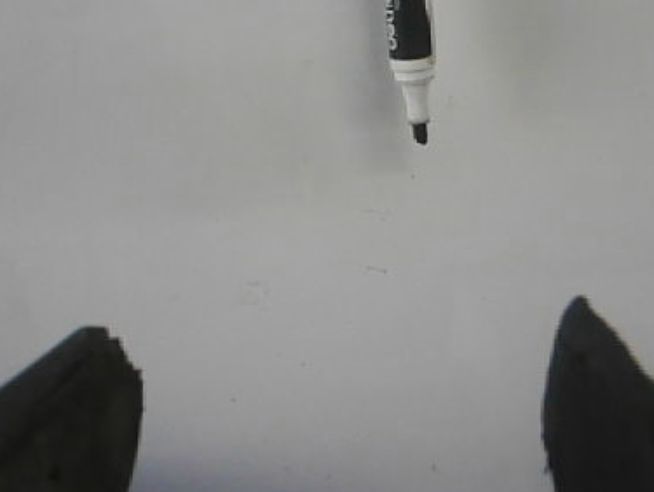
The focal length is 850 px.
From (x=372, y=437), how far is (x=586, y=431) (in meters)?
0.26

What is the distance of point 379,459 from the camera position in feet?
1.20

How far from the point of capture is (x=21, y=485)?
8.7 cm

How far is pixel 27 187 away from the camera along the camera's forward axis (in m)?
0.31

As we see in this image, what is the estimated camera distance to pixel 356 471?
367 mm

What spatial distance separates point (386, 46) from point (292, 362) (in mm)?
132

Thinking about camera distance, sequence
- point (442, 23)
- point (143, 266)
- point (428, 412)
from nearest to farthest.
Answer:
point (442, 23) → point (143, 266) → point (428, 412)

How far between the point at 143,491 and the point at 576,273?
20.3 centimetres

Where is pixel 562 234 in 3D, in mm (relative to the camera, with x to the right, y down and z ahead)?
(86, -4, 312)

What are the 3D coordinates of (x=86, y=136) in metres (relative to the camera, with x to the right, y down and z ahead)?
(-0.084, -0.038, 0.301)

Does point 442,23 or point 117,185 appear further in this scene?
point 117,185

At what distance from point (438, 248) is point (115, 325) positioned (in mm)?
128

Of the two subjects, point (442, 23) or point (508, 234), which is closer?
point (442, 23)

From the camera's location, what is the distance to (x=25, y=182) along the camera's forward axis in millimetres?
309

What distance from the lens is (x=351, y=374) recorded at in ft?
1.13

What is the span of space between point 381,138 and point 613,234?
93 millimetres

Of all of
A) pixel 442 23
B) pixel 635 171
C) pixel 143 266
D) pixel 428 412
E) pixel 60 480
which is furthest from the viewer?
pixel 428 412

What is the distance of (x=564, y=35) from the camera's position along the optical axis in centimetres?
27.8

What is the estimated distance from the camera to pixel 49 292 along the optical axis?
1.082 feet

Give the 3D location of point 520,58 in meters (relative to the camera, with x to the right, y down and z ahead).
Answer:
(0.065, -0.063, 0.282)

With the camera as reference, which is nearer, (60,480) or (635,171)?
(60,480)

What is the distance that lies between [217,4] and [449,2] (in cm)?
7.6

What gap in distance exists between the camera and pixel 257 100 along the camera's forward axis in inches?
11.51
